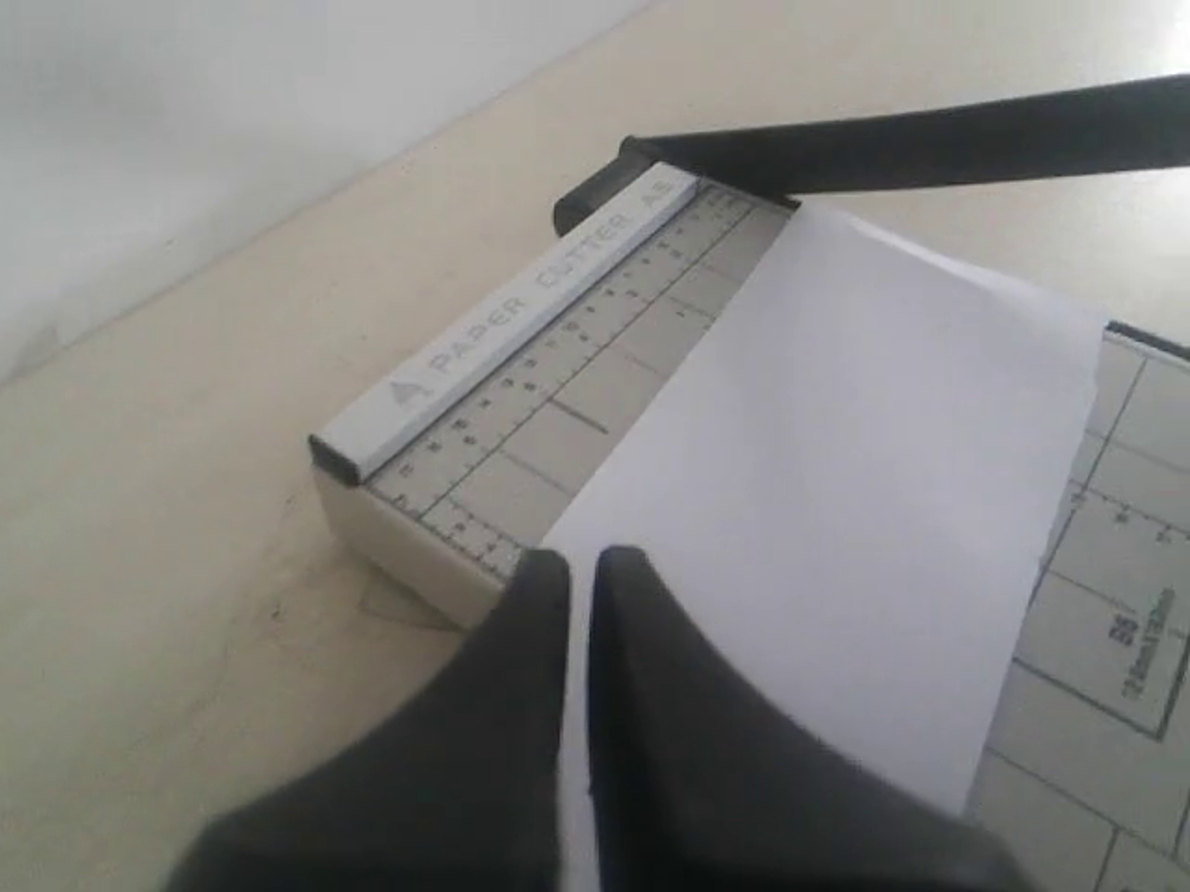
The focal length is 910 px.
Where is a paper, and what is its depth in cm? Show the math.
Position in the image: (856, 539)
Opposite edges: (567, 507), (1013, 651)
Size in the image = sqrt((1013 - 567)**2 + (651 - 507)**2) = 469 px
Physical size ~ 10.8 cm
Distance from the camera = focal length * physical size / size in the image = 910 * 10.8 / 469 = 21.0 cm
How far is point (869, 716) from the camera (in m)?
0.194
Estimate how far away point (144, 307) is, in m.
0.348
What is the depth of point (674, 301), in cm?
28.9
